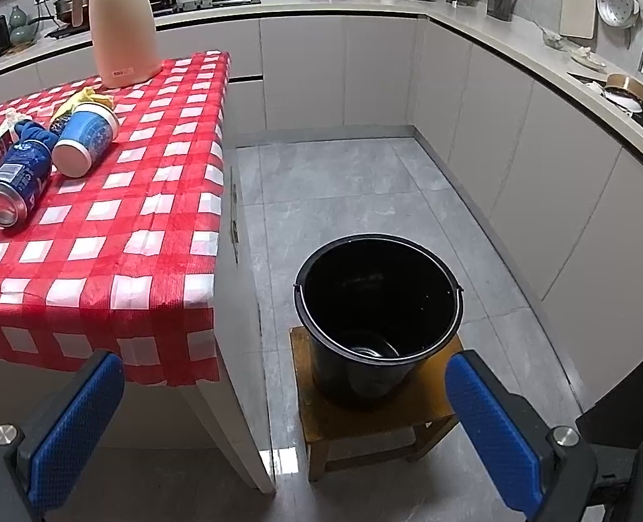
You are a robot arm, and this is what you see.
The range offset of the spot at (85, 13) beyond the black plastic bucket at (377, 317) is 766 millimetres.
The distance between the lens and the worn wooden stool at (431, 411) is 650 millimetres.
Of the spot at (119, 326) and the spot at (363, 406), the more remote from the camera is the spot at (363, 406).
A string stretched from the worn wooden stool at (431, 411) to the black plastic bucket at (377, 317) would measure 205 millimetres.
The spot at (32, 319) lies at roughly 253 millimetres from the camera.
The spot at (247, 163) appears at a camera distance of 1964 millimetres.
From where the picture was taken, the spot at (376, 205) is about 1744 millimetres away.
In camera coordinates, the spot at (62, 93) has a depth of 618 millimetres.
